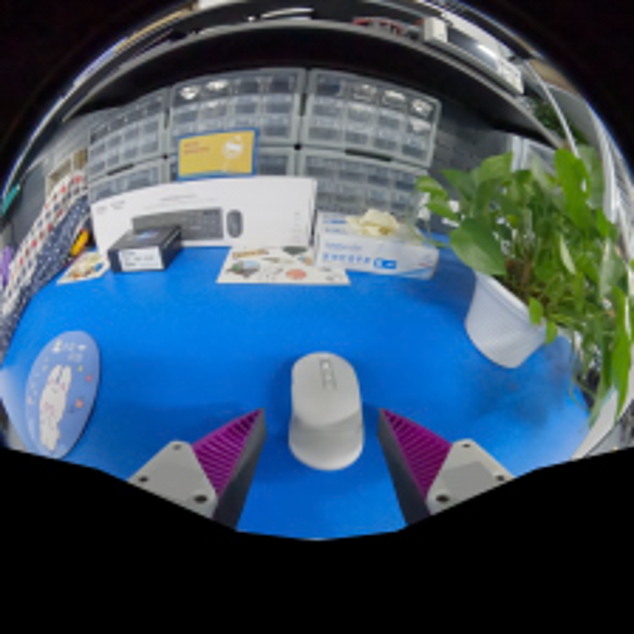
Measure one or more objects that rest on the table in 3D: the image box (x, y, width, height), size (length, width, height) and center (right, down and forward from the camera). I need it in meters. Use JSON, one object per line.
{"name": "white computer mouse", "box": [289, 351, 76, 119], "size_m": [0.111, 0.059, 0.034], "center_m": [0.007, 0.079, 0.206]}

